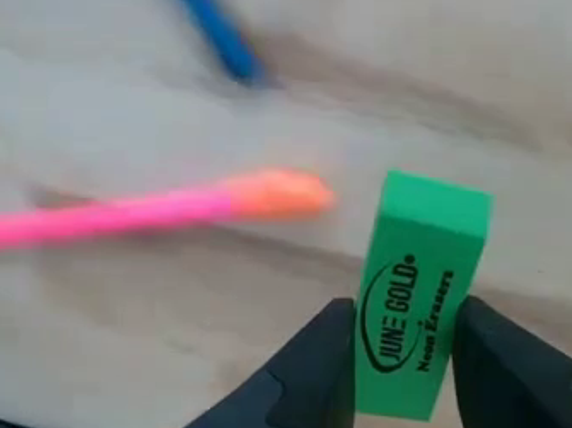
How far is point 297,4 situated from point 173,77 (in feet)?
0.139

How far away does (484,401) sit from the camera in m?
0.082

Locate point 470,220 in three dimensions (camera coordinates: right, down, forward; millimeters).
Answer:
(31, 1, 88)

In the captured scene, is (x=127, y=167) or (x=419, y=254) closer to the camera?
(x=419, y=254)

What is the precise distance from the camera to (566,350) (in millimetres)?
142

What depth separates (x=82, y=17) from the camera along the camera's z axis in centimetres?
17.0

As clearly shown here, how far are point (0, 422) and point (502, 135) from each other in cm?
21.0

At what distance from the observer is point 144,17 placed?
0.536ft

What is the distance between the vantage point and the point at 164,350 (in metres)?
0.189

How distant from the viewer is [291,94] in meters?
0.153

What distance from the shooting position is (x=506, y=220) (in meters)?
0.140

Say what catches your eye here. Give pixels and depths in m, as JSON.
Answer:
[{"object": "green eraser", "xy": [417, 294], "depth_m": 0.093}]

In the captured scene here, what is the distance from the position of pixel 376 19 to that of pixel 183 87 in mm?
59

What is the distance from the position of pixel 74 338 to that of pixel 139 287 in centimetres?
3.5

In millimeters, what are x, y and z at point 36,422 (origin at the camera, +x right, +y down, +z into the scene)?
(-92, 78, 217)

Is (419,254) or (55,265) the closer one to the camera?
(419,254)

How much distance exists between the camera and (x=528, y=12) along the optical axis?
12.8 cm

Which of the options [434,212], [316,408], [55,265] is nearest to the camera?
[316,408]
